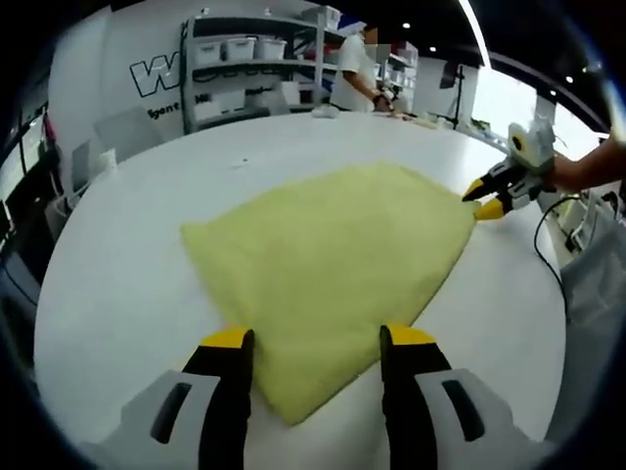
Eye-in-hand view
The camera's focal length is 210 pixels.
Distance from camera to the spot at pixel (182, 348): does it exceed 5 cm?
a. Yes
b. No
a
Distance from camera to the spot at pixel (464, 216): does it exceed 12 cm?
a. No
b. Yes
b
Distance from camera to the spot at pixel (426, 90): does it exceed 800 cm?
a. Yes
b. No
b
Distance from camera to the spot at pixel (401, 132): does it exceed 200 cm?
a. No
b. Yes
a
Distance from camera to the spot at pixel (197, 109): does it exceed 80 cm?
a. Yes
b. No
a
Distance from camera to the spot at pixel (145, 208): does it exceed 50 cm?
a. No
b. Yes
a
